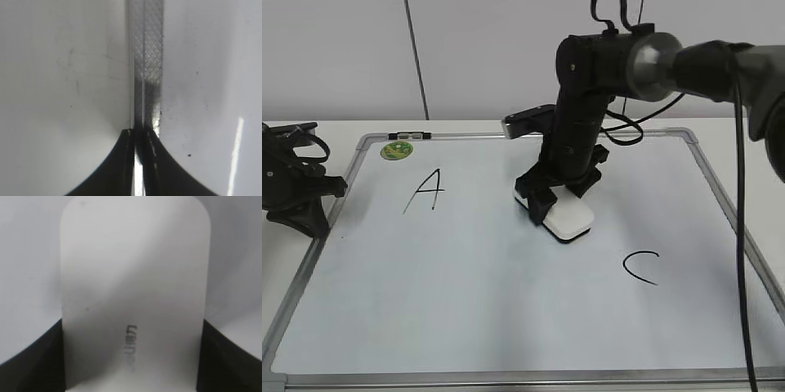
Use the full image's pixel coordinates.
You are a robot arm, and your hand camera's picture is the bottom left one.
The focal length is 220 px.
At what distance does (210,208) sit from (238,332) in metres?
0.077

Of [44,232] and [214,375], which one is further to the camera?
[44,232]

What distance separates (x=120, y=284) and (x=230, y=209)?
0.077 m

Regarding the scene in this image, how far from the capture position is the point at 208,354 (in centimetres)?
9.2

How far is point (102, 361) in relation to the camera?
0.324 ft

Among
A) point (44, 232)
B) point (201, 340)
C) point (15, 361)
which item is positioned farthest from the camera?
point (44, 232)

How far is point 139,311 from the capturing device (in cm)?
9.4

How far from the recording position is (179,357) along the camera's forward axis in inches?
3.86

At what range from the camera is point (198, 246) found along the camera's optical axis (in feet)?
0.289

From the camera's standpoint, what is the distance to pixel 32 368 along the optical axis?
2.88 inches

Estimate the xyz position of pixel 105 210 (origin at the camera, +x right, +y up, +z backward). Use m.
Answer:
(-0.010, 0.033, -0.086)

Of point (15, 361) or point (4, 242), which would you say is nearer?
point (15, 361)

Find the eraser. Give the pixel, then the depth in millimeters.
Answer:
(135, 286), 92 millimeters

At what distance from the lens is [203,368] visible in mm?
98

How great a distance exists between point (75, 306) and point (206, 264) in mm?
56

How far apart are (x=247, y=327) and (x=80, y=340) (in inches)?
3.96

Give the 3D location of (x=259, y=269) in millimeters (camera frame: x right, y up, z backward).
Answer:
(73, 14, -127)

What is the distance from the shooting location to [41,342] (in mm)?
89
